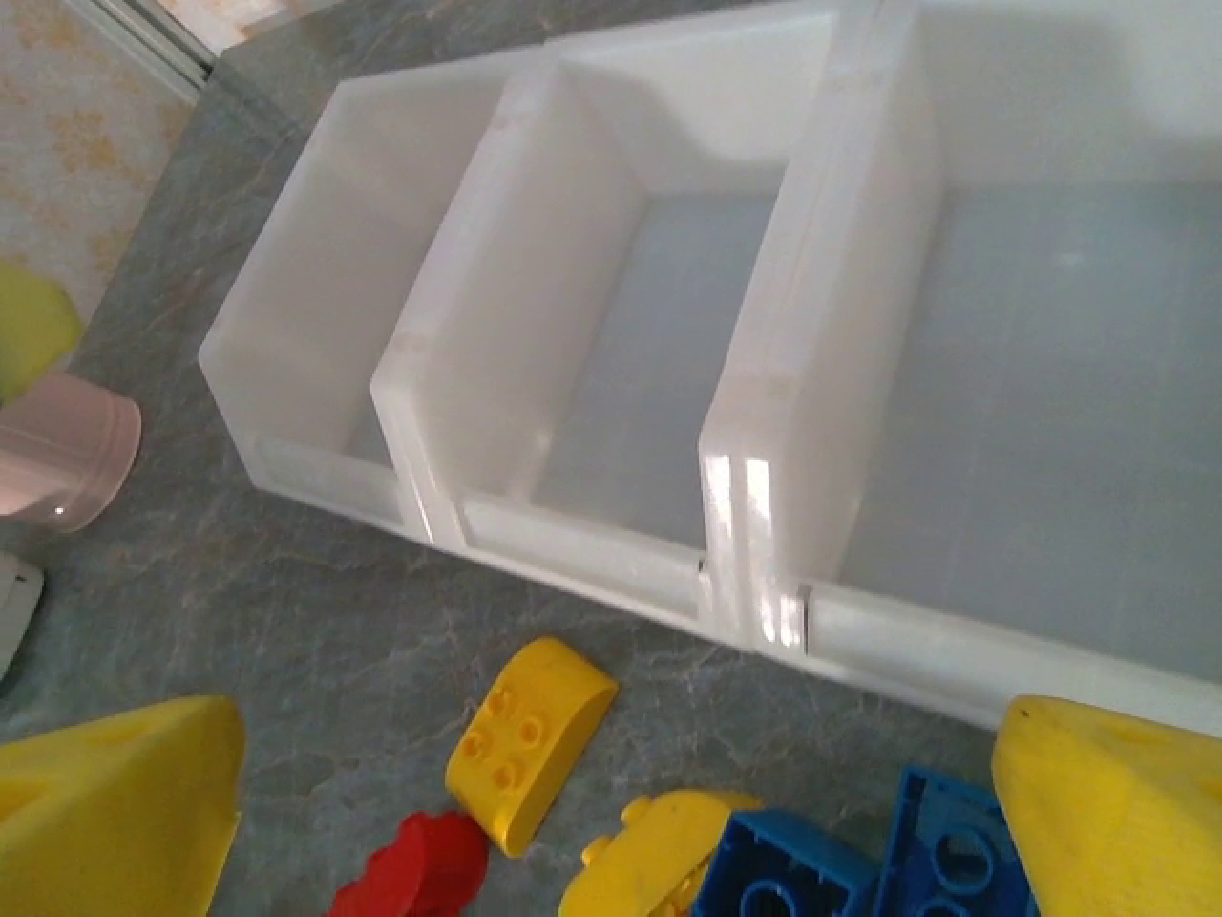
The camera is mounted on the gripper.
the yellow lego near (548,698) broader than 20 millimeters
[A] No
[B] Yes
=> B
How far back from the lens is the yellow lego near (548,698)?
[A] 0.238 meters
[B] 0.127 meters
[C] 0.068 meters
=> A
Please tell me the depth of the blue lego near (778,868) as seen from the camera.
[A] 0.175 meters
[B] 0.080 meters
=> A
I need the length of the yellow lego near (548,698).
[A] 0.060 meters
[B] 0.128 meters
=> A
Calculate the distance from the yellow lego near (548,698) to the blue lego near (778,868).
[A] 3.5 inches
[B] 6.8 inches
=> A
